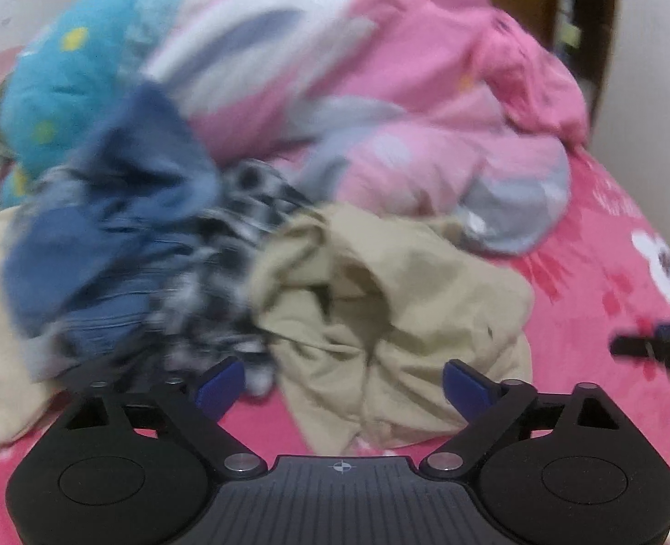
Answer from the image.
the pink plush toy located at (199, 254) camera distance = pink plush toy not visible
the beige garment located at (411, 301) camera depth = 0.29 m
distance from camera to the spot at (106, 143) = 0.32 m
pink flowered bedspread (x, y) = (594, 279)
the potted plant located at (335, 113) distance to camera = no potted plant visible
